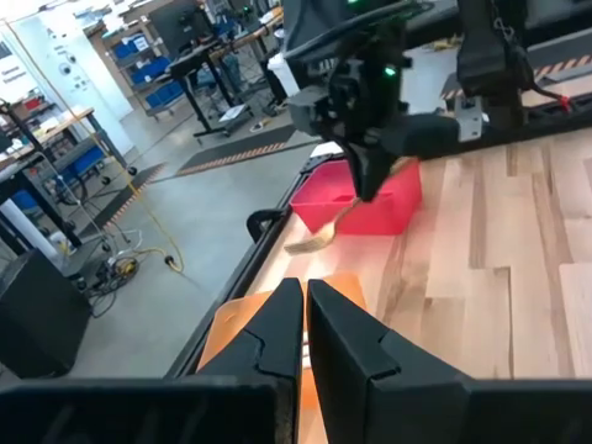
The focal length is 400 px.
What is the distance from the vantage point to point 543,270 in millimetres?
438

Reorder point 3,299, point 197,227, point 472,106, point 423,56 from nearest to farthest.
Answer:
point 472,106 → point 3,299 → point 197,227 → point 423,56

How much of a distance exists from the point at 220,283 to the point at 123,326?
0.67 m

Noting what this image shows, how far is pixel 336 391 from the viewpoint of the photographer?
76mm

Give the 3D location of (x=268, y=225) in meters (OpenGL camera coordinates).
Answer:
(-0.053, -0.006, -0.744)

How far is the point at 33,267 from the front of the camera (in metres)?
2.30

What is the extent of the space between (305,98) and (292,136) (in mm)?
3458

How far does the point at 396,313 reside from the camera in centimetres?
47.0

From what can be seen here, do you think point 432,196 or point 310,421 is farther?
point 432,196

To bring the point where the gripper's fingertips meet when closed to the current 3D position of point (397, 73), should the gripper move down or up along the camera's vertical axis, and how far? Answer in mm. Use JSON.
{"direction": "up", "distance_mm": 155}

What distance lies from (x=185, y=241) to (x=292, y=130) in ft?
5.29

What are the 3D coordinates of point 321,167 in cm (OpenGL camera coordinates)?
(4.4, 9.9, -72.6)

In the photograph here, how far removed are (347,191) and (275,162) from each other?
108.70 inches

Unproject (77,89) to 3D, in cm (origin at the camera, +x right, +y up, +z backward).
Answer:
(-313.5, 189.9, -548.5)

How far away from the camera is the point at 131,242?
3.33m

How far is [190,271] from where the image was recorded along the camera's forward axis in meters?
2.55

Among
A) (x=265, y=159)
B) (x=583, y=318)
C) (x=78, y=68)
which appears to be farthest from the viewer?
(x=78, y=68)

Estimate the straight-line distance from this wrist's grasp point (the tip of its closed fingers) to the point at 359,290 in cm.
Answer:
35.1

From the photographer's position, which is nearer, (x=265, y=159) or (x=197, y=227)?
(x=197, y=227)

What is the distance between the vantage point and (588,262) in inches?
16.71

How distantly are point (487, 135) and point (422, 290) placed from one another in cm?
32.9

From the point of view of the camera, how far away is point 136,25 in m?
5.68

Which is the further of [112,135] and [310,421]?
[112,135]

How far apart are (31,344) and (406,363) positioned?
253.2 cm

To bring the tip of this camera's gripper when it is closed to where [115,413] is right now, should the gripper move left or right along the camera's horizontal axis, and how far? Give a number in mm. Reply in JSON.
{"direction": "left", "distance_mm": 18}

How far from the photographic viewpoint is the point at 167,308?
2.31 metres

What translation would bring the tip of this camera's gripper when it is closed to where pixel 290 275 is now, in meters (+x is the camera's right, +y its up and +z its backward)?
(-0.012, -0.062, -0.504)
